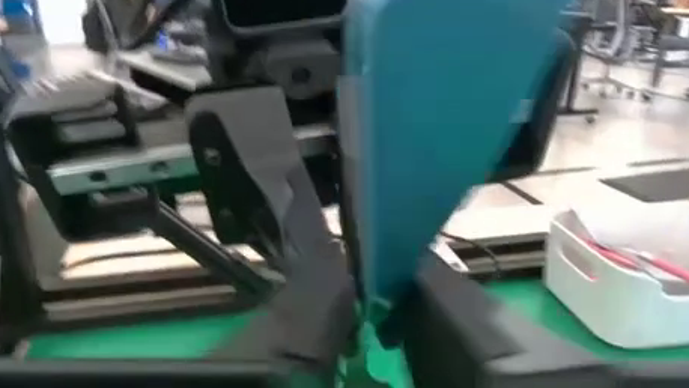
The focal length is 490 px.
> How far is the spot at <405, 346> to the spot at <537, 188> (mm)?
3357
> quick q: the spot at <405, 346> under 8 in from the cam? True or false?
True
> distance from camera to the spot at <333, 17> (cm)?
17.0
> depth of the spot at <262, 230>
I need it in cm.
15.1
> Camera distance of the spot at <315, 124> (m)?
0.179
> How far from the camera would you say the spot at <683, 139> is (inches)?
170.8
